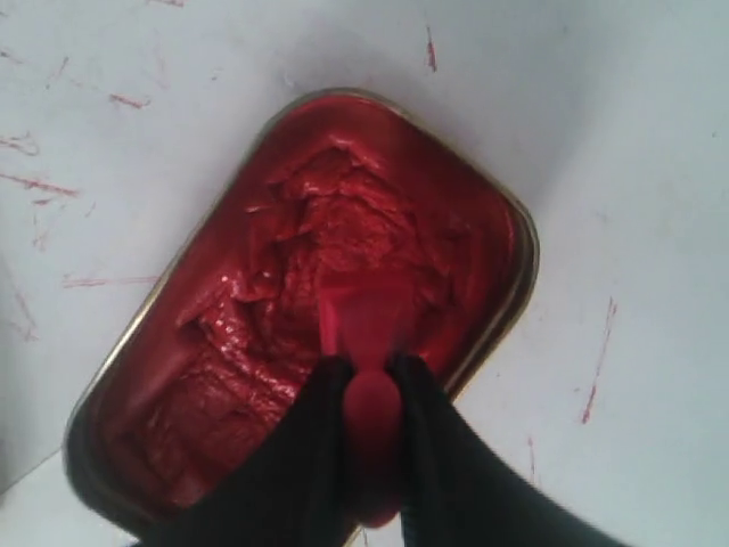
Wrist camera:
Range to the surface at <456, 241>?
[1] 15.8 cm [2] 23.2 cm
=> 1
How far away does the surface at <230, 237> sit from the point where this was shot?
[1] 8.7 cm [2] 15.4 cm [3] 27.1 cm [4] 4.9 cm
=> 2
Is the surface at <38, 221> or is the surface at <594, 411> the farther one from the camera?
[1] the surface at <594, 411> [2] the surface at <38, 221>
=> 1
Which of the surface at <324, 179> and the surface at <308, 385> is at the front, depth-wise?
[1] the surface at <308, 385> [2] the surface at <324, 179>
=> 1
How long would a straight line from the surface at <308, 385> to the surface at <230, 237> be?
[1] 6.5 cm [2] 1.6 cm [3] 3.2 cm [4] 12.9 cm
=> 1
